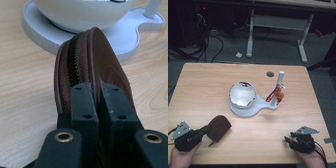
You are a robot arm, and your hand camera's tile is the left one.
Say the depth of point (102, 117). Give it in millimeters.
93 mm
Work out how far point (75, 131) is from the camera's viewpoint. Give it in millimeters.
74 mm
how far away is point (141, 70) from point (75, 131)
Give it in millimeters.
233 mm
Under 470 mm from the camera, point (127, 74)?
yes
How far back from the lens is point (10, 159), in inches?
6.3 in
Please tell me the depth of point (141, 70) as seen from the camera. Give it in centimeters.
29.2 cm
